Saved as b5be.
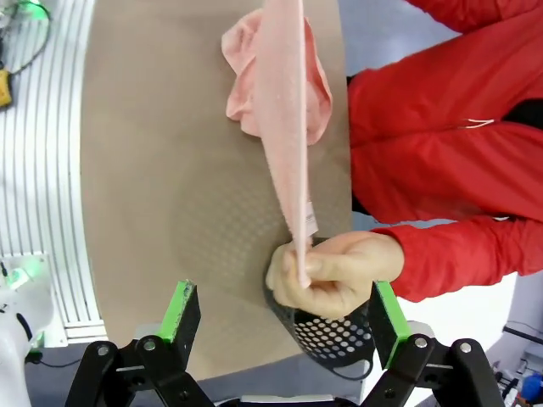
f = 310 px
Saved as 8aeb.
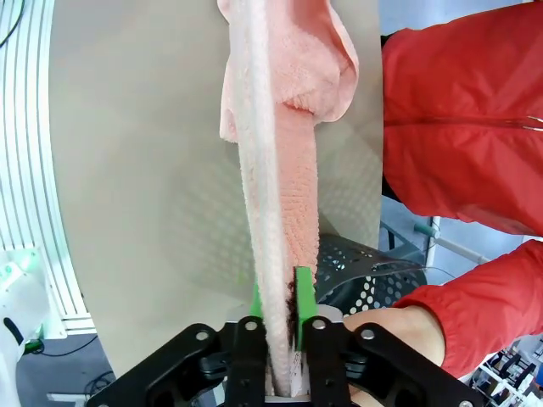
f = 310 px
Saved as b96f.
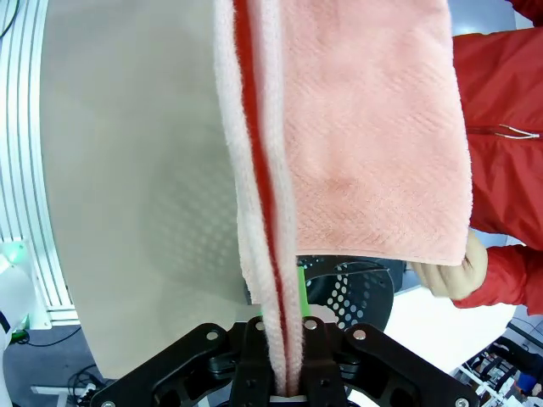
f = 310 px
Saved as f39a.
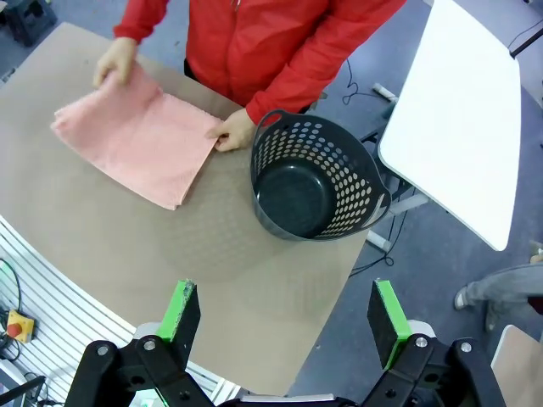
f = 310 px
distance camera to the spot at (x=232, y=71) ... 26.3 inches
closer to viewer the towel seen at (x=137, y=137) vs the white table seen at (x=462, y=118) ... The towel
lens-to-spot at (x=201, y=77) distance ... 29.6 inches
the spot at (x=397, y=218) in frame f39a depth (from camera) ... 69.2 inches
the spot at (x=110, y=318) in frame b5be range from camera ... 21.0 inches
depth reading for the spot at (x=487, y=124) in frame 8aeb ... 13.8 inches
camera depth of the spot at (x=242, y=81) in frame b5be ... 23.8 inches
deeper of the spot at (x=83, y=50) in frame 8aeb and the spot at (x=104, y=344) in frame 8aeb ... The spot at (x=104, y=344) in frame 8aeb
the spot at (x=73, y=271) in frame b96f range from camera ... 18.8 inches
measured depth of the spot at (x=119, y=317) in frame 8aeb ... 19.6 inches
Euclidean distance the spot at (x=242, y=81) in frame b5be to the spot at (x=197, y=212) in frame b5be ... 11.3 inches
